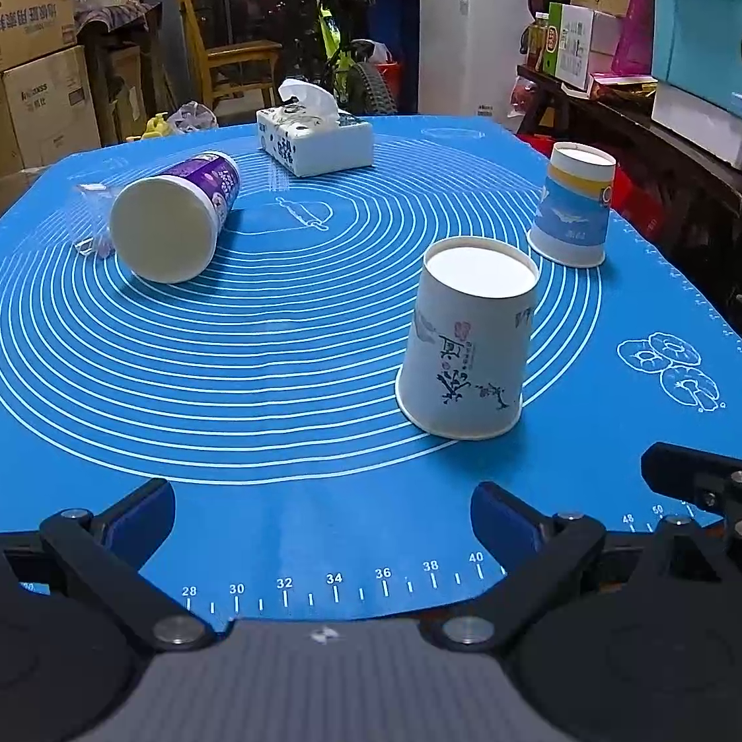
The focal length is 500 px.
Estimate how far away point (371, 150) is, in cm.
49.1
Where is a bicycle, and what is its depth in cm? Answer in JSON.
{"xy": [312, 18], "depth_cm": 136.8}
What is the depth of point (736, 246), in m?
0.653
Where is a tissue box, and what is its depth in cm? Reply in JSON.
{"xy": [308, 149], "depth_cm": 46.3}
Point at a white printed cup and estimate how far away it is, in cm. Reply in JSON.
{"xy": [458, 385], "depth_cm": 21.4}
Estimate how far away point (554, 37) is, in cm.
96.7
